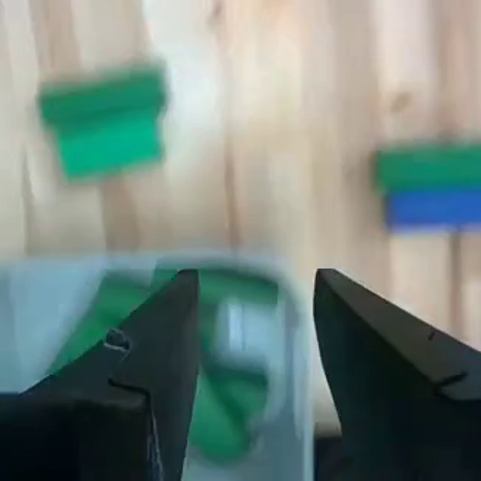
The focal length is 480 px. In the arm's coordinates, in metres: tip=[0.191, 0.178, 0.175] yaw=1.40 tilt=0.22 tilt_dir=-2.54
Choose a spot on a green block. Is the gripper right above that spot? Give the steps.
Green block: at (428, 165)
Spot straight below the gripper: (287, 181)
Error right in the image ≈ 0.079 m
Error up in the image ≈ 0.012 m
Image right, in the arm's axes = (cos(yaw), sin(yaw)) = (cos(1.40), sin(1.40)) = (0.170, 0.985)
Image up, in the arm's axes = (-sin(yaw), cos(yaw)) = (-0.985, 0.170)
Move = error right · image right + error up · image up = 0.079 · (0.170, 0.985) + 0.012 · (-0.985, 0.170) = (0.002, 0.080) m
New position = tip + move = (0.191, 0.178) + (0.002, 0.080) = (0.193, 0.258) m
Distance to move = √(0.002² + 0.080²) = 0.080 m
Lined up (within 0.02 m)? 0.080 ≥ 0.02, so no
